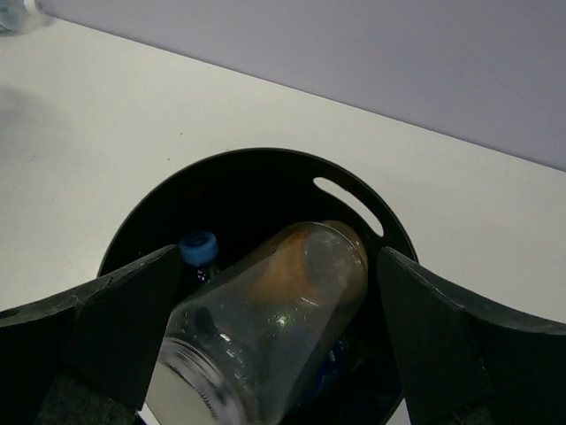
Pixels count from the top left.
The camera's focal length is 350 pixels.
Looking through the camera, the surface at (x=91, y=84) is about 0.582 m away.
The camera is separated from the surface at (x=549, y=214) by 0.487 m.
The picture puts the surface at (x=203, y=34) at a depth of 0.545 m.
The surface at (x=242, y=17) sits 0.488 m from the camera.
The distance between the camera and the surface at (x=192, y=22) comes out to 0.531 m.
